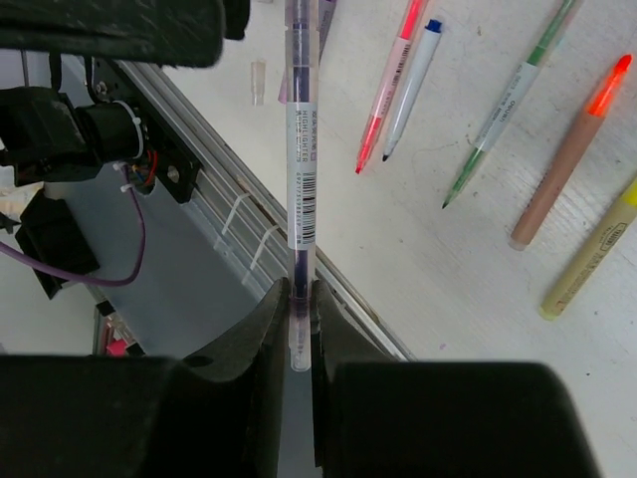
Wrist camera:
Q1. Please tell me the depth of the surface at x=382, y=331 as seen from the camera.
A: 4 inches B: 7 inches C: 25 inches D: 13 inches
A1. D

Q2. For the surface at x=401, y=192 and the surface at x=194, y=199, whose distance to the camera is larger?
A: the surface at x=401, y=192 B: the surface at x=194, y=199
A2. B

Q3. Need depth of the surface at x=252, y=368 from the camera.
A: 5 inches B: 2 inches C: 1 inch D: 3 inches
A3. D

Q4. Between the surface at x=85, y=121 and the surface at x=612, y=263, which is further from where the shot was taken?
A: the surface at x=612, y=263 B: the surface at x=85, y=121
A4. B

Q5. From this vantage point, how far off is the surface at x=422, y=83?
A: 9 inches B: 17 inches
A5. A

